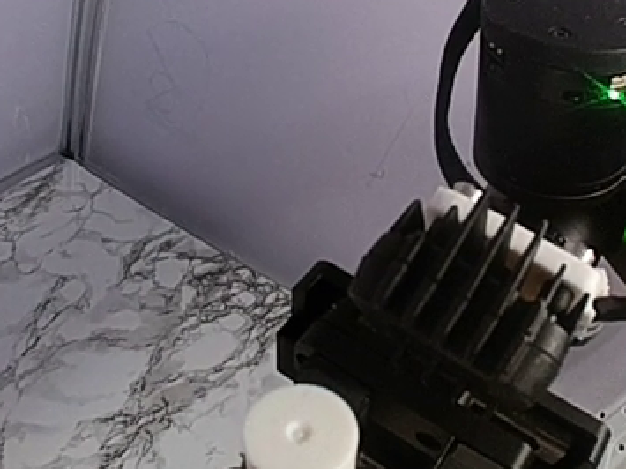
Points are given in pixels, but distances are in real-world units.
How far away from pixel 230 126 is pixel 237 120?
0.014 meters

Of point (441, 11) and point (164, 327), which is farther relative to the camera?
point (164, 327)

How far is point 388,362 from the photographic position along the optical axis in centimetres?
15.7

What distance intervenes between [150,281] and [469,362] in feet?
2.128

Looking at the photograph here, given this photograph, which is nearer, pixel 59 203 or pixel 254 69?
pixel 254 69

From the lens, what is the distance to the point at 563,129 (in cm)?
16.6

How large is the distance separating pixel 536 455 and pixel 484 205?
0.099 meters

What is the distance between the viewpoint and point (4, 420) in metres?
0.495

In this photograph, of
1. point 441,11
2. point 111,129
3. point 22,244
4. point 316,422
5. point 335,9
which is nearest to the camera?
point 316,422

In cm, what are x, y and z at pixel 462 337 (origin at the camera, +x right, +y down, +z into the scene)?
(2.2, 1.5, 8.6)

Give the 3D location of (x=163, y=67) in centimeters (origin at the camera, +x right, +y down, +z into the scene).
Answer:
(-19.8, -21.8, 74.6)

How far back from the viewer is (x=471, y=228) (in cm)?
8.9

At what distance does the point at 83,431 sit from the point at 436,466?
1.542 ft

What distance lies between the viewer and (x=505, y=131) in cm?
17.7

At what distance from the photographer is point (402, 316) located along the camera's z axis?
0.088m

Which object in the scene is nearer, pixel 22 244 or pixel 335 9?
pixel 335 9

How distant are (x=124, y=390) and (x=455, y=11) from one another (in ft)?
1.665

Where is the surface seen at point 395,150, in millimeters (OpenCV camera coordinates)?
(93, -93, 658)

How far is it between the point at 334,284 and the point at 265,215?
0.612 metres

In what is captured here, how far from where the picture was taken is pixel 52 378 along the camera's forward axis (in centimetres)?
55.1

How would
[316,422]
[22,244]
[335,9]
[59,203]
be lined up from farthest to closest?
[59,203], [22,244], [335,9], [316,422]

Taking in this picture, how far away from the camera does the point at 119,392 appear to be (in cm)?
56.5

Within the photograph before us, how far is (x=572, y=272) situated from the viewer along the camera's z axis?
0.098 m
